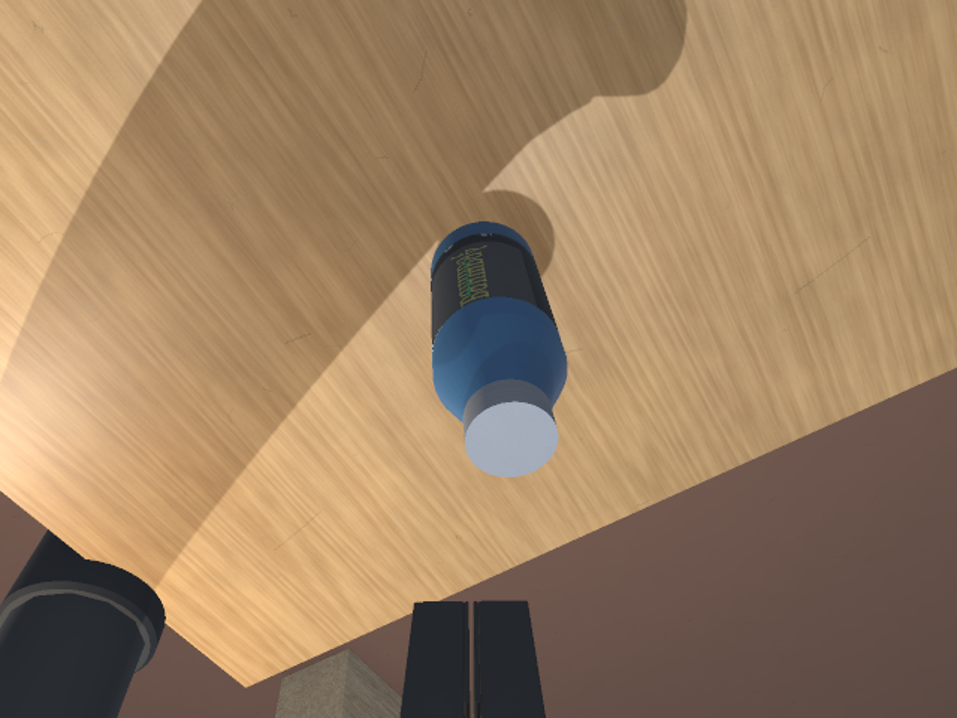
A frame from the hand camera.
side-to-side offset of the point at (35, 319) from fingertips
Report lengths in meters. Approximately 0.204m to the left.
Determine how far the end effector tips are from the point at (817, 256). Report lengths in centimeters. approx 29.5cm
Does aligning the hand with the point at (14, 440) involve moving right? No.
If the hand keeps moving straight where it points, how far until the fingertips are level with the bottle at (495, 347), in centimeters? About 12.6cm, forward only.
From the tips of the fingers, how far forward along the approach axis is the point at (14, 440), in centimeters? The point at (14, 440): 21.8cm.
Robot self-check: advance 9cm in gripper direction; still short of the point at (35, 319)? Yes.
